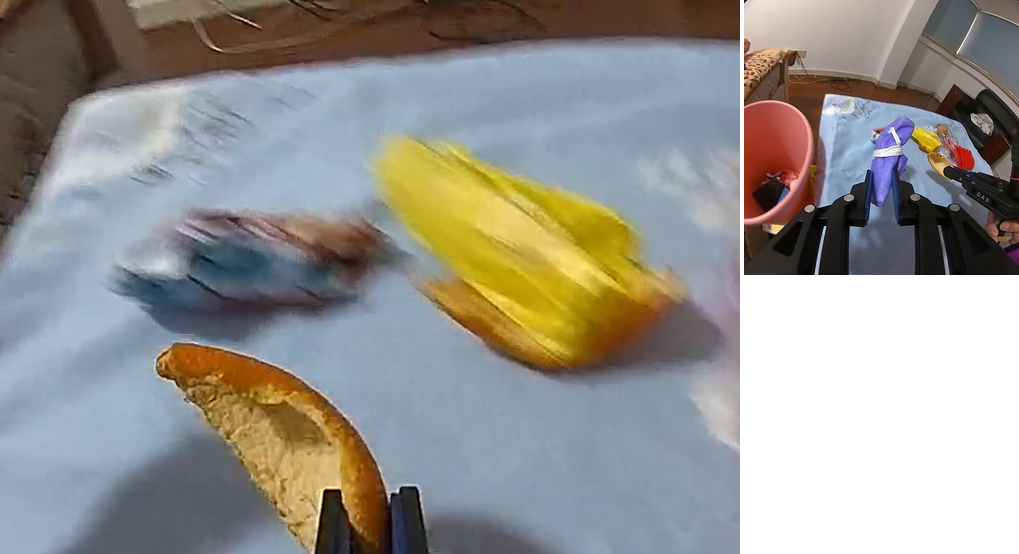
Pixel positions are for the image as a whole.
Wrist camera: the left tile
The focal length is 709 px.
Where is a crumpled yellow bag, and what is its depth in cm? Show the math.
Position in the image: (527, 269)
Opposite edges: (483, 341), (547, 185)
Size in pixels = √((547 − 483)² + (341 − 185)²) = 169 px
Actual size ≈ 4.9 cm
Depth = focal length × actual size / size in pixels = 709 × 4.9 / 169 = 20.6 cm
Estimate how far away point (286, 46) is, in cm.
144.1
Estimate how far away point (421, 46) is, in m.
1.33
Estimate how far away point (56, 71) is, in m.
0.76
